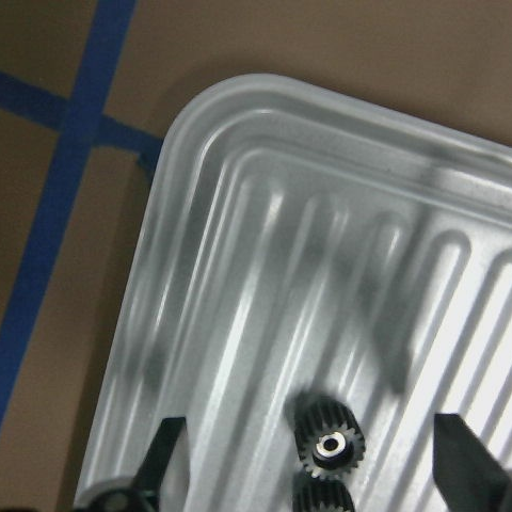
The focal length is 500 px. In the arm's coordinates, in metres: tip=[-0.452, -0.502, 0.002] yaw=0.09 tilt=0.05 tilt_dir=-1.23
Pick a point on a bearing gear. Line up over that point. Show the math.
Bearing gear: pixel (329, 440)
Where the gripper would land: (308, 434)
Error right in the image: about 0.007 m
Error up in the image: about -0.003 m
Image right, in the arm's axes = (cos(yaw), sin(yaw)) = (cos(0.09), sin(0.09)) = (0.996, 0.090)
Image up, in the arm's axes = (-sin(yaw), cos(yaw)) = (-0.090, 0.996)
Move = error right * image right + error up * image up = 0.007 * (0.996, 0.090) + (-0.003) * (-0.090, 0.996) = (0.007, -0.002) m
Target = tip + move = (-0.452, -0.502) + (0.007, -0.002) = (-0.445, -0.504) m
Length of the move = sqrt(0.007^2 + (-0.002)^2) = 0.007 m
Lined up before the move (within 0.02 m)? 0.007 < 0.02, so yes
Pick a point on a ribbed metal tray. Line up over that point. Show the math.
Ribbed metal tray: pixel (195, 117)
Where the gripper would land: (308, 434)
Error right in the image: about -0.030 m
Error up in the image: about 0.098 m
Image right, in the arm's axes = (cos(yaw), sin(yaw)) = (cos(0.09), sin(0.09)) = (0.996, 0.090)
Image up, in the arm's axes = (-sin(yaw), cos(yaw)) = (-0.090, 0.996)
Move = error right * image right + error up * image up = -0.030 * (0.996, 0.090) + 0.098 * (-0.090, 0.996) = (-0.039, 0.095) m
Target = tip + move = (-0.452, -0.502) + (-0.039, 0.095) = (-0.491, -0.407) m
Length of the move = sqrt((-0.039)^2 + 0.095^2) = 0.103 m
Lined up before the move (within 0.02 m)? 0.103 >= 0.02, so no
